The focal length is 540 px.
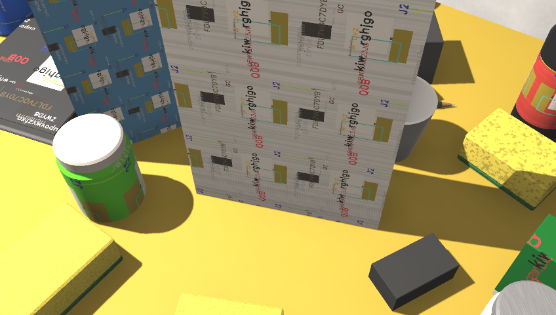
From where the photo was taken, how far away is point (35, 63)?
685mm

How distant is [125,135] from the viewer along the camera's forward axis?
532mm

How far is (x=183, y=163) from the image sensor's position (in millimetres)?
614

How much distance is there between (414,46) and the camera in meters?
0.37

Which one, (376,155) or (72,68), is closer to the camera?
(376,155)

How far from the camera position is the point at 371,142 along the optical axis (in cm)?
45.6

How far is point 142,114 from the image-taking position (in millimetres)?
607

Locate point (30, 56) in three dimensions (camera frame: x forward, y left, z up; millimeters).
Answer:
(694, 320, 130)

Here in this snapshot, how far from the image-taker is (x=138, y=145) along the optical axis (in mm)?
632

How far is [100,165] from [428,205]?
0.34m

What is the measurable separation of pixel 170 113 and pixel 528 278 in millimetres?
408

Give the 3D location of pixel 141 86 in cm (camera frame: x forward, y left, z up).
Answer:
(57.8, 14.6, 7.6)

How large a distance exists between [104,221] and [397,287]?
0.986 ft

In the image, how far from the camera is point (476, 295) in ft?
1.67

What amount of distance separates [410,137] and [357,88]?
177 mm

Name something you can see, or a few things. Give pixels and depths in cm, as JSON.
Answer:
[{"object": "sponge", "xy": [512, 157], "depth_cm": 56.2}, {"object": "jar", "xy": [99, 167], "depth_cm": 49.6}, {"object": "block", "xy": [412, 271], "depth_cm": 49.6}]

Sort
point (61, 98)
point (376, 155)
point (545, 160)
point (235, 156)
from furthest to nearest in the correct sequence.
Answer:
point (61, 98) > point (545, 160) > point (235, 156) > point (376, 155)
